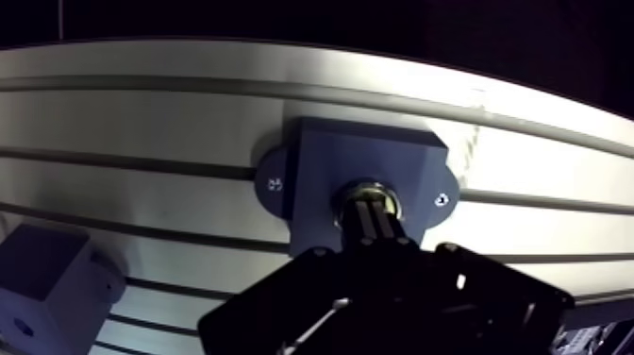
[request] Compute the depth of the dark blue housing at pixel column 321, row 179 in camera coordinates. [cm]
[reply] 18.0 cm or so.
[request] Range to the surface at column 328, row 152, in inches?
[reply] Its depth is about 6.9 in.
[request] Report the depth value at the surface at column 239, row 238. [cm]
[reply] Roughly 23.2 cm from the viewpoint.
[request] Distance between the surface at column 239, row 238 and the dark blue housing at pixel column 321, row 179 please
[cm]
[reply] Around 8.2 cm, point to point.
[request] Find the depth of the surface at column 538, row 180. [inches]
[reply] It's roughly 8.1 in from the lens.
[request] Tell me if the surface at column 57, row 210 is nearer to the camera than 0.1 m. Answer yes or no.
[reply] No.
